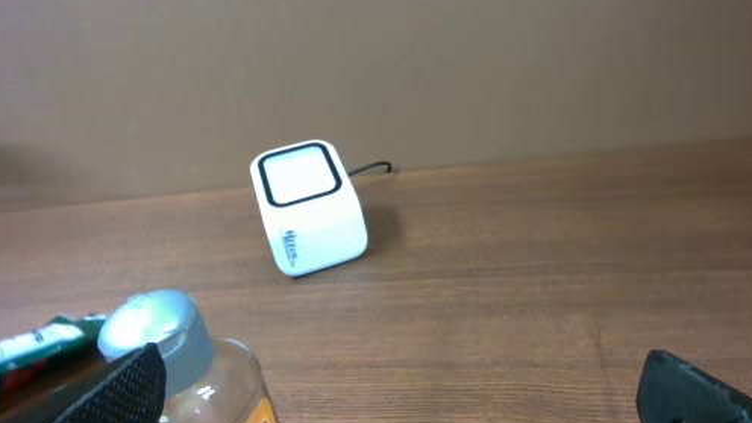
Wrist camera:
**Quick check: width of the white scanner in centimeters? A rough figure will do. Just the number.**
9

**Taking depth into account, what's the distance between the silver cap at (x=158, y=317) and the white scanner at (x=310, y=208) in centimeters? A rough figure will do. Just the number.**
29

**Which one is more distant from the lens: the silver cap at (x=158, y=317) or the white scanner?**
white scanner

